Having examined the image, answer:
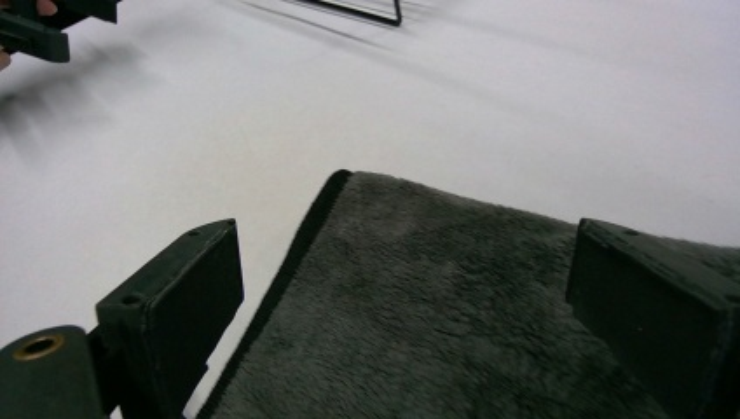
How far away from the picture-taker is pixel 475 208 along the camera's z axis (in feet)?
0.48

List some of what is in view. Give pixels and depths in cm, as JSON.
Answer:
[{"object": "plush cloth", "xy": [419, 306], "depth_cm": 13.2}]

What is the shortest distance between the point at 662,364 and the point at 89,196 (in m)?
0.29

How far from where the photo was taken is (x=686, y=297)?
0.202 ft

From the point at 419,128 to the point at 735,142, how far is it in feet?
0.47

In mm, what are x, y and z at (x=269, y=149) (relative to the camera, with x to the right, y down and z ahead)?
(-61, -38, 233)

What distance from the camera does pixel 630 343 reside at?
7.5cm

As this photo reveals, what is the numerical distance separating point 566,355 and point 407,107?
16.1cm

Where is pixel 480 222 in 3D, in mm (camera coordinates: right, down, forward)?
(42, 5, 143)

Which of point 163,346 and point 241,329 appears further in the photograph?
point 241,329

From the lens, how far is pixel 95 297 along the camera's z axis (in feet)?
0.62

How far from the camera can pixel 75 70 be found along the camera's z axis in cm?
36.6

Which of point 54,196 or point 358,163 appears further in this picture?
point 54,196

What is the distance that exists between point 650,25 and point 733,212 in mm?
142

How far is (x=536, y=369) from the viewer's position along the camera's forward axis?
11.4cm

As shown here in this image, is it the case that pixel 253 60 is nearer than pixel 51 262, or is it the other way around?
pixel 51 262

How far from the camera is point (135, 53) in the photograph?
0.36 meters

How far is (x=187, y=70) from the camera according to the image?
1.044 ft
